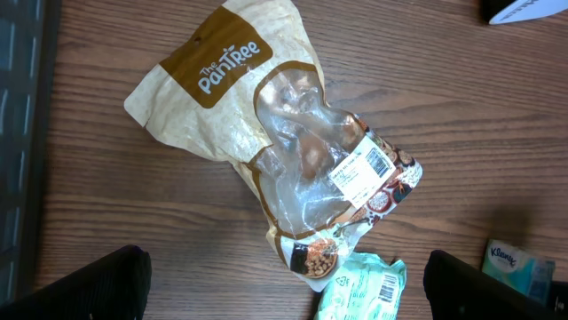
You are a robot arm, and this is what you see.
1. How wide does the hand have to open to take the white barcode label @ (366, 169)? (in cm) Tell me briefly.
4.7cm, roughly.
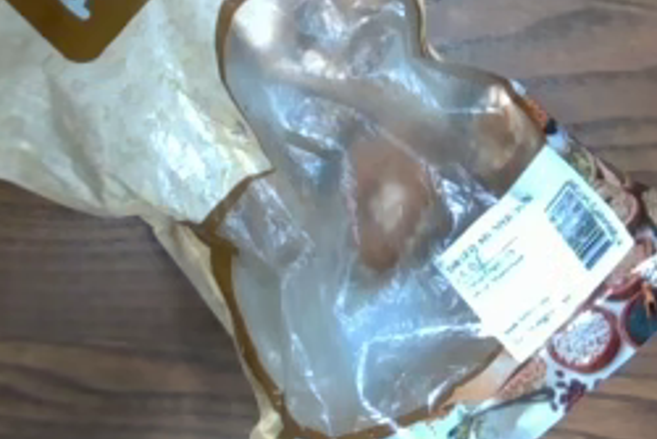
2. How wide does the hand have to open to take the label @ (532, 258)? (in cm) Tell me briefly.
4.7cm, roughly.
